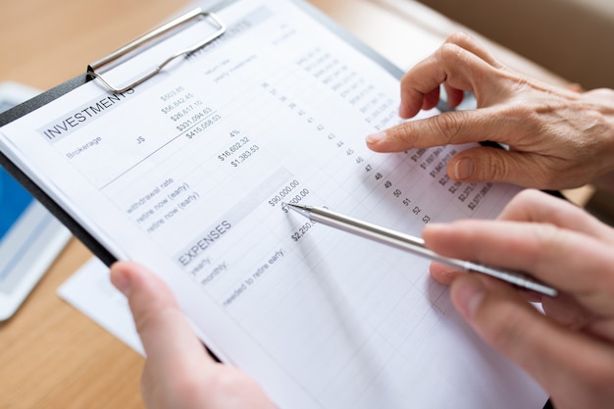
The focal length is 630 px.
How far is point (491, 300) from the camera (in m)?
0.268
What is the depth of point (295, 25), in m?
0.385
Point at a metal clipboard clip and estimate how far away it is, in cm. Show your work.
Pixel: (152, 37)
Edges: (91, 76), (218, 18)
Apparent span = sqrt((218 - 91)^2 + (76 - 18)^2) = 140 px
Actual span ≈ 7.6 cm
Depth = focal length * actual span / apparent span = 630 * 7.6 / 140 = 34.2 cm
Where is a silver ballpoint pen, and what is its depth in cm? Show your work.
Pixel: (413, 246)
Edges: (285, 203), (556, 293)
Apparent span = sqrt((556 - 285)^2 + (293 - 203)^2) = 286 px
Actual span ≈ 12.9 cm
Depth = focal length * actual span / apparent span = 630 * 12.9 / 286 = 28.4 cm
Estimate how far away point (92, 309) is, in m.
0.374
